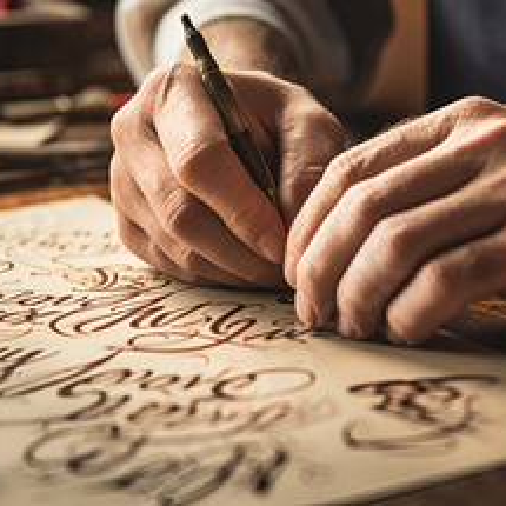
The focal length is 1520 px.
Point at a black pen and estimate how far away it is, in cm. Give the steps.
Pixel: (229, 111)
Opposite edges: (182, 15), (276, 208)
Size in the image = √((276 - 182)² + (208 - 15)²) = 215 px
Actual size ≈ 8.3 cm
Depth = focal length × actual size / size in the image = 1520 × 8.3 / 215 = 58.7 cm
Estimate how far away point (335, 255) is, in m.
0.531
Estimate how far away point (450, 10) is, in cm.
85.9
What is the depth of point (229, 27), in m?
0.823
